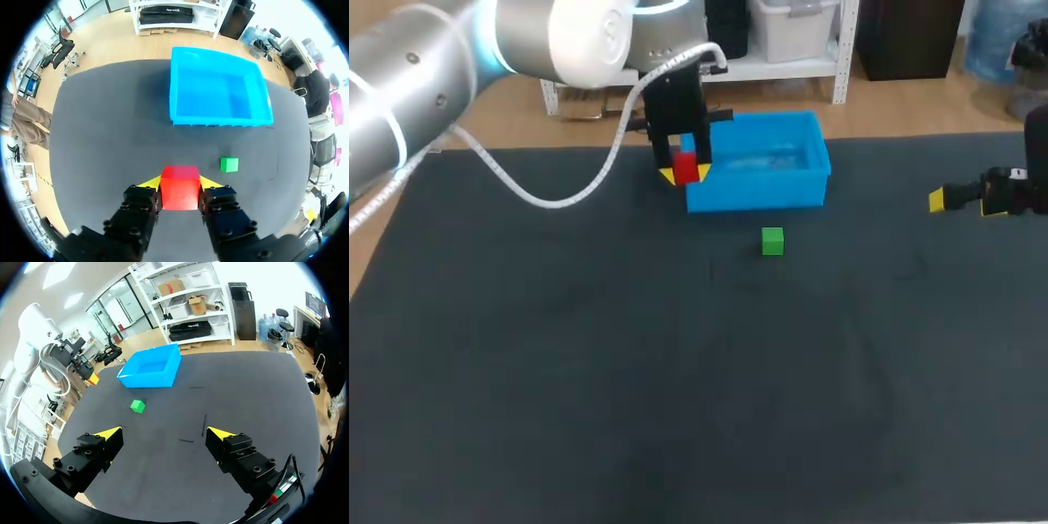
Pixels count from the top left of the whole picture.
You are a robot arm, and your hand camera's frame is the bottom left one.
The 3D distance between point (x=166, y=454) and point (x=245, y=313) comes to 192.1 centimeters.
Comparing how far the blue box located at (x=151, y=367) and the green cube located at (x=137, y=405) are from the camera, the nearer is the green cube.
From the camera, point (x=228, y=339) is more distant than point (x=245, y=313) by 51.7 centimeters.
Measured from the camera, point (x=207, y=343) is 175.7 centimeters away.
